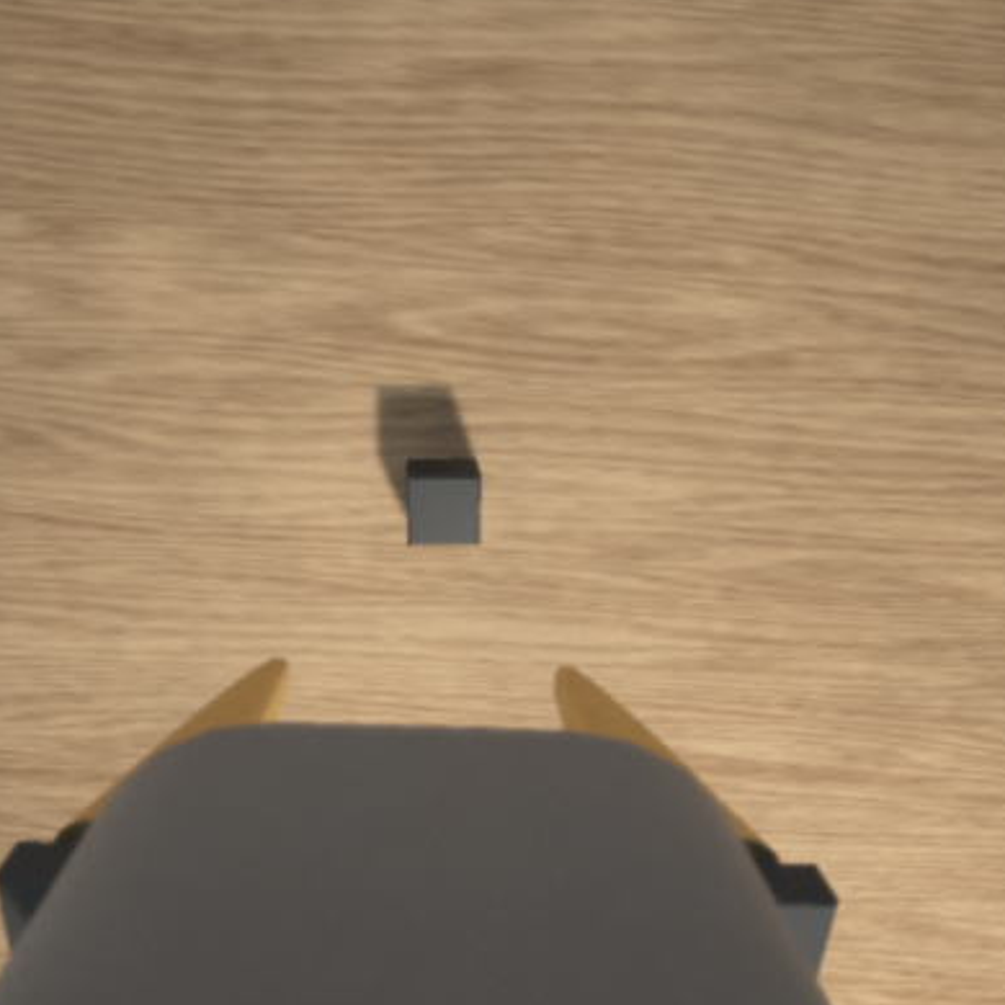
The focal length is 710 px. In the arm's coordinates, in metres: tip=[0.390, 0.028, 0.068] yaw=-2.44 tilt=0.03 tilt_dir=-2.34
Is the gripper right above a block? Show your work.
Block: pixel (444, 503)
Where the gripper would land: (417, 488)
Gap right in the image ≈ 0.010 m
Gap up in the image ≈ -0.006 m
Image right, in the arm's axes = (cos(yaw), sin(yaw)) = (cos(-2.44), sin(-2.44)) = (-0.764, -0.645)
Image up, in the arm's axes = (-sin(yaw), cos(yaw)) = (0.645, -0.764)
Move = gap right * image right + gap up * image up = 0.010 * (-0.764, -0.645) + (-0.006) * (0.645, -0.764) = (-0.012, -0.002) m
Goal = tip + move = (0.390, 0.028) + (-0.012, -0.002) = (0.378, 0.026) m
Length of the move = sqrt((-0.012)^2 + (-0.002)^2) = 0.012 m
Lined up (within 0.02 m)? 0.012 < 0.02, so yes
